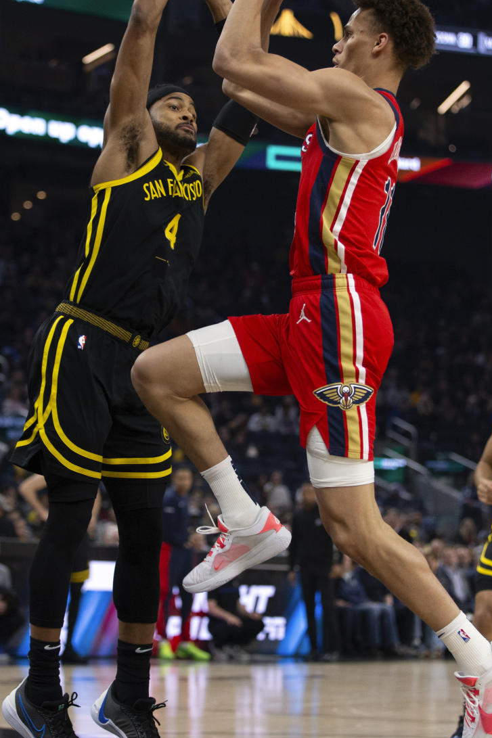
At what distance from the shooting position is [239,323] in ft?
13.9

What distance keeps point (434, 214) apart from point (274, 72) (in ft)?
107

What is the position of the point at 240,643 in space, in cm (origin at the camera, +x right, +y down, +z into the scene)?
(-6, 304, 1291)

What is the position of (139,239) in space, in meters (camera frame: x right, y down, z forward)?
(-0.42, -0.51, 4.52)

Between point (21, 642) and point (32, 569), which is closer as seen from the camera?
point (32, 569)

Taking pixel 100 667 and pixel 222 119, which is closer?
pixel 222 119

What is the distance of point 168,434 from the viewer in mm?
4538

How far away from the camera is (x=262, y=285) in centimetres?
2978

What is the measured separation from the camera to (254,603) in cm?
1345

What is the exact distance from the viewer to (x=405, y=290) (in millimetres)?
32749

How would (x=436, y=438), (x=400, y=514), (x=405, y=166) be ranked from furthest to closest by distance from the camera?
1. (x=405, y=166)
2. (x=436, y=438)
3. (x=400, y=514)

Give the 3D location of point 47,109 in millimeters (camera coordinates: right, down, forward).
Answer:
(-4636, -6037, 26799)

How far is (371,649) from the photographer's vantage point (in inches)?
569

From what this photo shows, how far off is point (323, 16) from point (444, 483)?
47.6 ft

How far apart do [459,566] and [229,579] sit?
40.7 feet

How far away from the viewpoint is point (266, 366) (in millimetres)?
4173

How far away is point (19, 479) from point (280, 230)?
18230mm

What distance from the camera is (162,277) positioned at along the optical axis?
15.0ft

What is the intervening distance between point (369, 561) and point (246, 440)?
18.5m

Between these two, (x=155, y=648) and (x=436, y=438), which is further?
(x=436, y=438)

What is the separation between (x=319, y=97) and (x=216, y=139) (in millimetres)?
1310

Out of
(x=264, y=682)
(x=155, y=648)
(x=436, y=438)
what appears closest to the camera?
(x=264, y=682)

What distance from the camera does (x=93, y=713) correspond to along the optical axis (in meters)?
4.59
